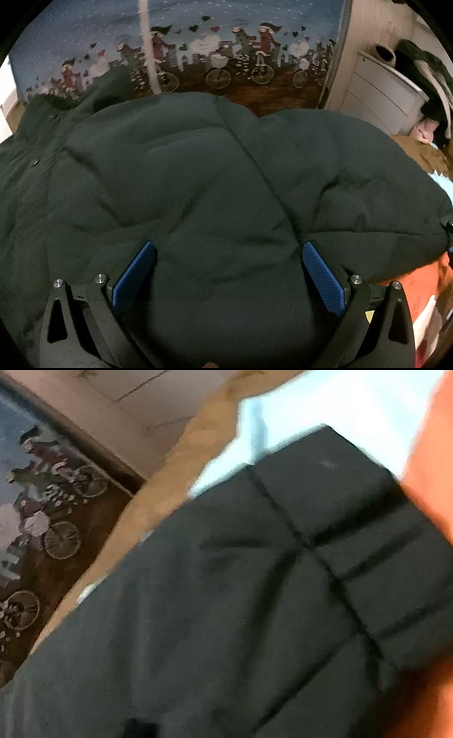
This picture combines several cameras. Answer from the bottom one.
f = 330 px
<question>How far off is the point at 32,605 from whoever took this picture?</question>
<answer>Estimated at 26.7 inches.</answer>
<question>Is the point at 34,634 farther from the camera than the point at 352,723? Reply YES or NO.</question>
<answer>YES</answer>
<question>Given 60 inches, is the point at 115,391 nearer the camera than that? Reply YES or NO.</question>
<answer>YES</answer>
